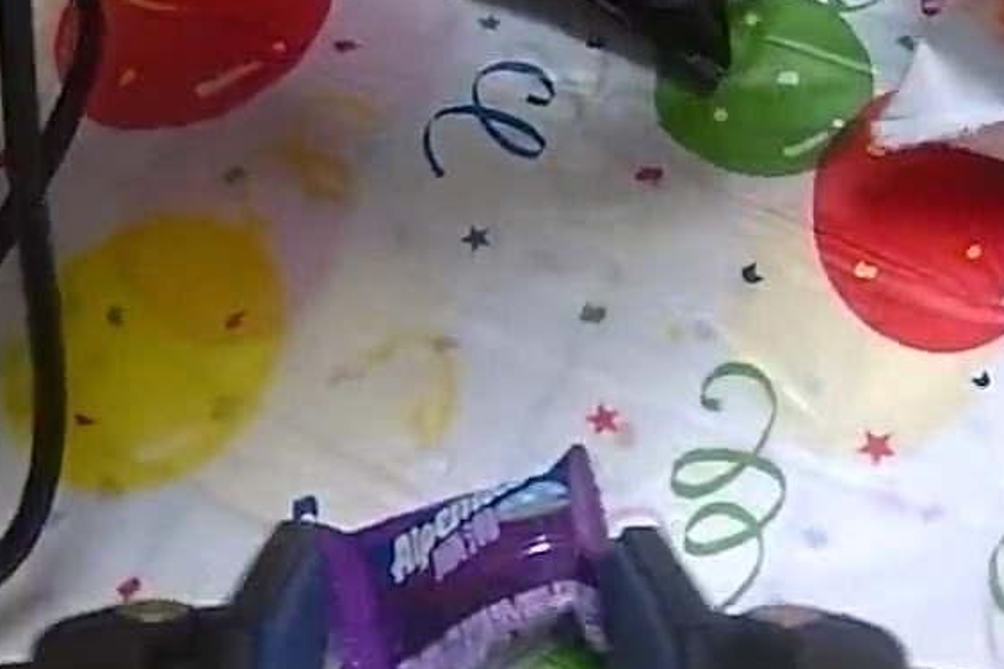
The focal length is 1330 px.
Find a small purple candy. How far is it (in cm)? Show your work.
Position in the image: (435, 593)
Edges: (440, 502), (495, 665)
Span in pixels = √((495 − 440)² + (665 − 502)²) = 172 px
Actual span ≈ 2.0 cm
Distance = focal length × actual span ÷ span in pixels = 1330 × 2.0 ÷ 172 = 15.5 cm
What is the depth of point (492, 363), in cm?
18.3
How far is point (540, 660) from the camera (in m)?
0.161
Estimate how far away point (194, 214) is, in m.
0.195
